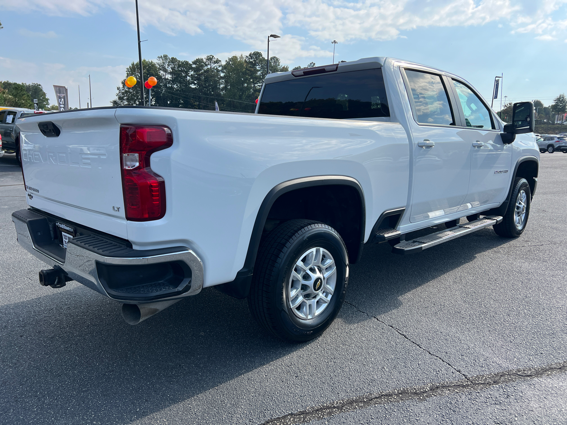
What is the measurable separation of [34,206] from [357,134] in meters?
2.50

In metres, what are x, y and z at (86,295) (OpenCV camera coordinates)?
(-1.81, 0.76, 3.67)

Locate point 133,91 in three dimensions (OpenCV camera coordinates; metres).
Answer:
(-25.31, -20.51, 67.69)

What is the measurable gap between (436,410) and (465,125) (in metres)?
3.18

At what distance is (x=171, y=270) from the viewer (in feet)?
7.19

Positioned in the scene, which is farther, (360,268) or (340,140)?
(360,268)

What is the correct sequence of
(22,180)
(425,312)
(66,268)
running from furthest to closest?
(22,180) → (425,312) → (66,268)

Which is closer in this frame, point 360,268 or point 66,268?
point 66,268

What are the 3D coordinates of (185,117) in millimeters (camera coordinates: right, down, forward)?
(-502, -486, 2045)

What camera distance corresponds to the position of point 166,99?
72938 millimetres

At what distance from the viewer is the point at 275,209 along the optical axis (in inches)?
125

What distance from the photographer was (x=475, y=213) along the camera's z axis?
15.7ft

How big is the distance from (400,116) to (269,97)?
5.51ft

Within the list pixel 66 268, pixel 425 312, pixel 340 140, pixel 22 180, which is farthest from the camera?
pixel 22 180

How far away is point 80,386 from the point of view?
237 centimetres

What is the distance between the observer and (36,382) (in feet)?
7.84

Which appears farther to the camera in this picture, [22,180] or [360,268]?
[22,180]

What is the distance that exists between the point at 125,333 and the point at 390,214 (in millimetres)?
2323

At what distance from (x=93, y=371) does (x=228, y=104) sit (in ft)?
253

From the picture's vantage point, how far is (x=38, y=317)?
322cm

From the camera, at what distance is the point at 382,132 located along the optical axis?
3.23 meters

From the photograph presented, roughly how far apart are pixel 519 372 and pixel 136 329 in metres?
2.69

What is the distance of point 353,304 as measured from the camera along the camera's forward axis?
3596 millimetres
